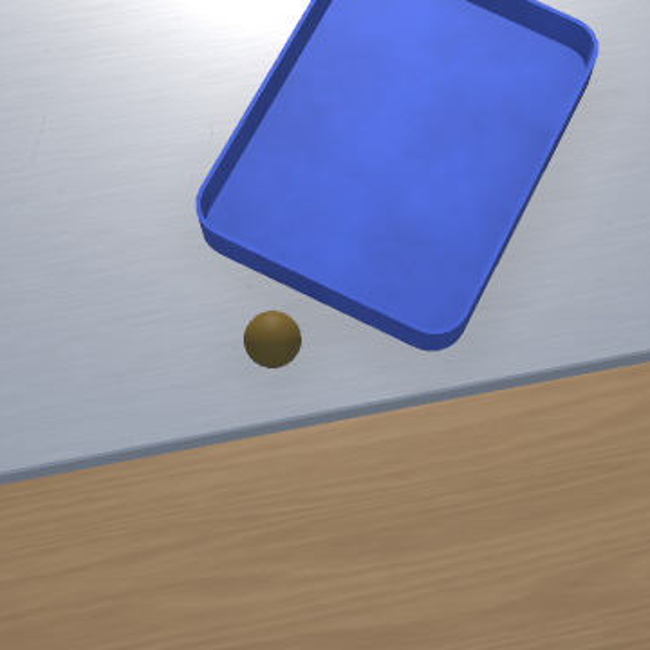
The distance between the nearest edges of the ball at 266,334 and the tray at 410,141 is 2.5 cm.
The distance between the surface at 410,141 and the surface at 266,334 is 19.4 cm.
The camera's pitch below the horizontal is 72 degrees.
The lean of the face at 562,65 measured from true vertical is 90 degrees.
